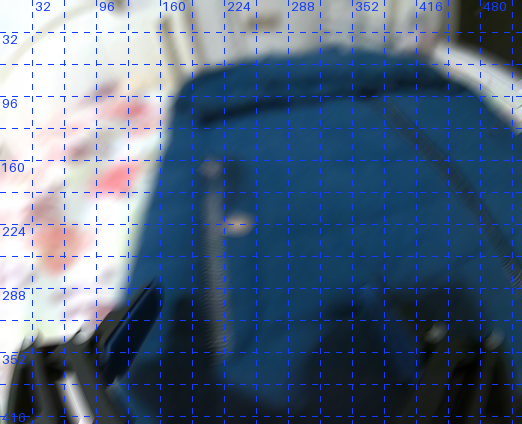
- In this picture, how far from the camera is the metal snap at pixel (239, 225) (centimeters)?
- approx. 18.1cm
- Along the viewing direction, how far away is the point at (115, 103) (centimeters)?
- approx. 42.6cm
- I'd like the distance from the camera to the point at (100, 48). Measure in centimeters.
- approx. 76.3cm
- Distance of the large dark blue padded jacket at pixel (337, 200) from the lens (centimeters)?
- approx. 17.5cm
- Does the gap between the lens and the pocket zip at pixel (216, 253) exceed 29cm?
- no
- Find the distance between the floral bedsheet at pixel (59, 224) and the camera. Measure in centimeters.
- approx. 21.1cm
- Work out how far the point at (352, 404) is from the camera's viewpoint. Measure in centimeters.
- approx. 8.4cm
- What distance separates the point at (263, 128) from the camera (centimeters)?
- approx. 26.2cm
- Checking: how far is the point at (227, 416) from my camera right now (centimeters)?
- approx. 8.8cm
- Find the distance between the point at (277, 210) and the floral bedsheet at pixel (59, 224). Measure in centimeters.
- approx. 25.9cm
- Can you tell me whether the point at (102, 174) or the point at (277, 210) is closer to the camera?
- the point at (277, 210)
